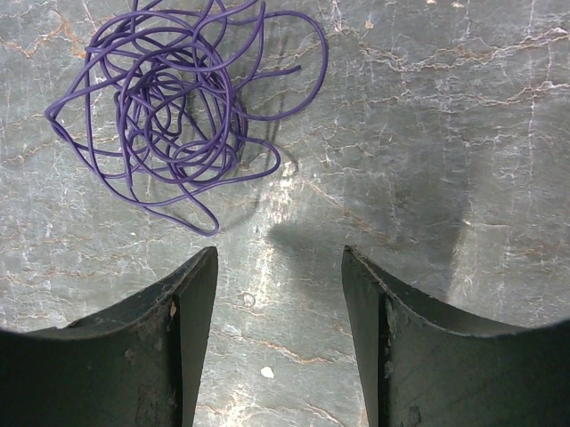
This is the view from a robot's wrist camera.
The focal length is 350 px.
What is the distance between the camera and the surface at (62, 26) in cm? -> 21.3 centimeters.
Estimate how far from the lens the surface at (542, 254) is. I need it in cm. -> 13.9 centimeters.
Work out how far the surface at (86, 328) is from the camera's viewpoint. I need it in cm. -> 6.9 centimeters.
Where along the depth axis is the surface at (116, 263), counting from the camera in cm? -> 21.6 centimeters.
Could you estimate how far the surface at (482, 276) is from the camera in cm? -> 14.7 centimeters.
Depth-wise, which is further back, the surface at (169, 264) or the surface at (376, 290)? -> The surface at (169, 264).
